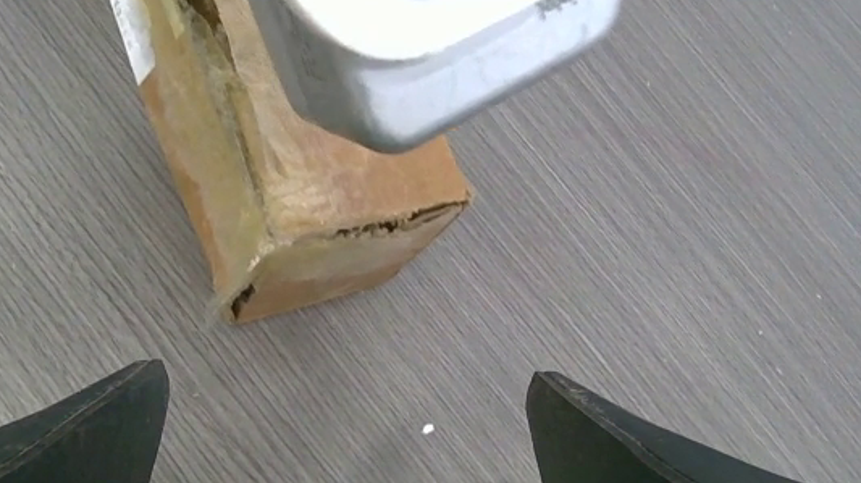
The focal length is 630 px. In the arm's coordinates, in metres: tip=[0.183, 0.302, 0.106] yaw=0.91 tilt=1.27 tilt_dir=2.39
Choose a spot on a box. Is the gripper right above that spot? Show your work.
Box: at (307, 218)
Spot straight below the gripper: (271, 448)
Offset right in the picture ≈ -0.008 m (as if seen from straight overhead; perspective puts the point's pixel right of the landing spot)
Offset up in the picture ≈ 0.051 m
Picture right, in the arm's axes = (cos(yaw), sin(yaw)) = (cos(0.91), sin(0.91)) = (0.614, 0.790)
Picture up, in the arm's axes = (-sin(yaw), cos(yaw)) = (-0.790, 0.614)
Move = offset right × picture right + offset up × picture up = -0.008 × (0.614, 0.790) + 0.051 × (-0.790, 0.614) = (-0.045, 0.025) m
New position = tip + move = (0.183, 0.302) + (-0.045, 0.025) = (0.138, 0.327) m
Distance to move = √((-0.045)² + 0.025²) = 0.051 m
Lined up (within 0.02 m)? 0.051 ≥ 0.02, so no
